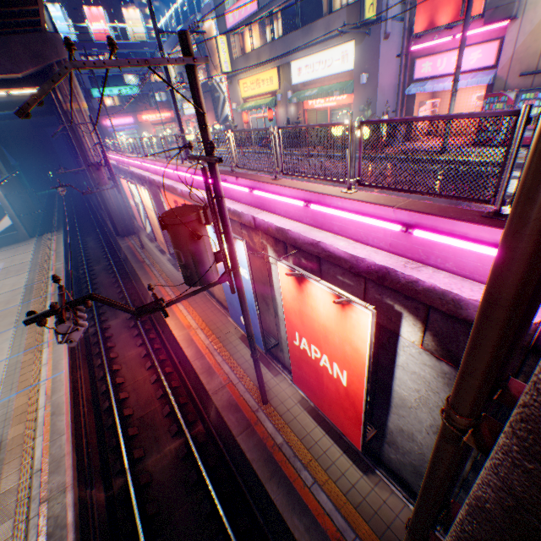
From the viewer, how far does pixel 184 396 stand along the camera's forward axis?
37.6ft

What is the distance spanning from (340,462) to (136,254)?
2080 centimetres

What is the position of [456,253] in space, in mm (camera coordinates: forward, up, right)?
(3932, 252, 2697)

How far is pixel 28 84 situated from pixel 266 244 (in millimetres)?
25123

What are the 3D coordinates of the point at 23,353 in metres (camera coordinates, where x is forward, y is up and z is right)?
(13.38, -4.12, -12.23)

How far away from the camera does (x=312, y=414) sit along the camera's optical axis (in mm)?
8875

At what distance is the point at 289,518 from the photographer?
671 centimetres

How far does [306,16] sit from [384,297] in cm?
2004

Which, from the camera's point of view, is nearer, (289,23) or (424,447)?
(424,447)

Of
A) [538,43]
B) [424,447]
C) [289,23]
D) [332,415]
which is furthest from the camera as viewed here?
[289,23]

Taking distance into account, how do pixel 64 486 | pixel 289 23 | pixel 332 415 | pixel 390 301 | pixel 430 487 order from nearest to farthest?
1. pixel 430 487
2. pixel 390 301
3. pixel 332 415
4. pixel 64 486
5. pixel 289 23

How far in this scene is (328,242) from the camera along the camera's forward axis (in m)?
5.42

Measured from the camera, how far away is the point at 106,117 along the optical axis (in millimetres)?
47438

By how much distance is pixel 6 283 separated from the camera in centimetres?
2067

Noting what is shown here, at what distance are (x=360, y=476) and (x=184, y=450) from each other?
5.91 m

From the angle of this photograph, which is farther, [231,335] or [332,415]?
[231,335]

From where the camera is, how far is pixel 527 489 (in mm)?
1558

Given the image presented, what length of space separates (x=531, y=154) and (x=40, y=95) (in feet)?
17.3

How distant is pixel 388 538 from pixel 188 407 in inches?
307

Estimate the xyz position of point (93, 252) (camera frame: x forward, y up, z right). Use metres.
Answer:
(27.52, 1.85, -18.01)

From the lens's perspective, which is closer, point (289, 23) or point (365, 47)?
point (365, 47)

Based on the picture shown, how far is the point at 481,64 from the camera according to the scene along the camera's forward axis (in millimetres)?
12312

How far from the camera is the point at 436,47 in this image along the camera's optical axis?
1348cm
